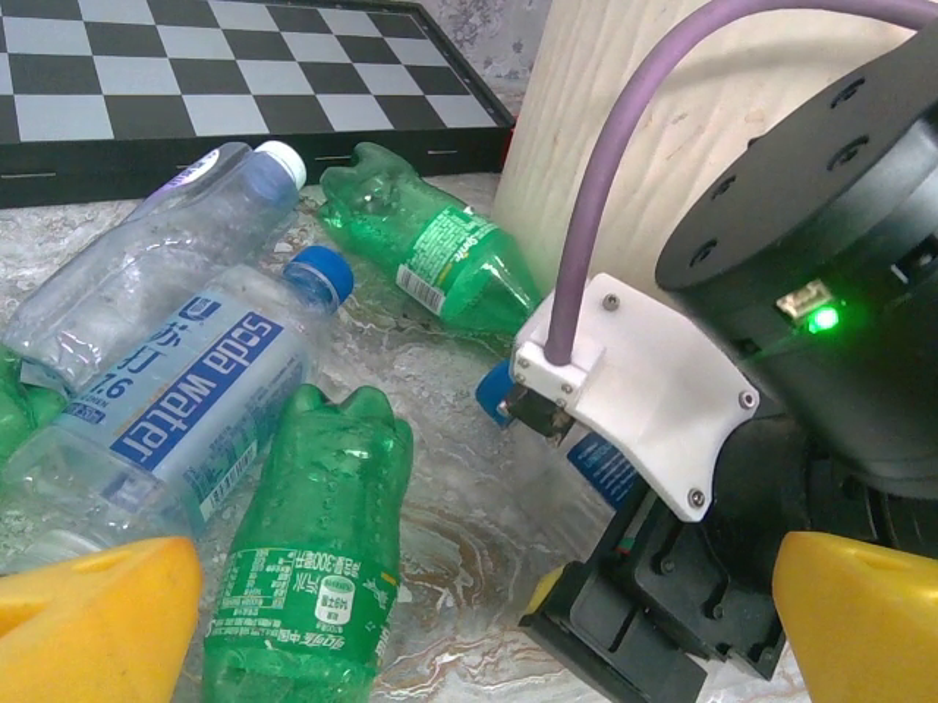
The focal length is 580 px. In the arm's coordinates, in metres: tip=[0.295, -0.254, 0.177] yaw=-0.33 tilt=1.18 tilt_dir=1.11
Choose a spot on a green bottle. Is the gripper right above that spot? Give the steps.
Green bottle: at (308, 571)
Spot straight below the gripper: (374, 697)
Gap right in the image ≈ -0.026 m
Gap up in the image ≈ 0.030 m
Image right, in the arm's axes = (cos(yaw), sin(yaw)) = (cos(-0.33), sin(-0.33)) = (0.946, -0.324)
Image up, in the arm's axes = (-sin(yaw), cos(yaw)) = (0.324, 0.946)
Move = gap right × image right + gap up × image up = -0.026 × (0.946, -0.324) + 0.030 × (0.324, 0.946) = (-0.015, 0.037) m
Target = tip + move = (0.295, -0.254) + (-0.015, 0.037) = (0.280, -0.217) m
Distance to move = √((-0.015)² + 0.037²) = 0.040 m
Lined up (within 0.02 m)? 0.040 ≥ 0.02, so no
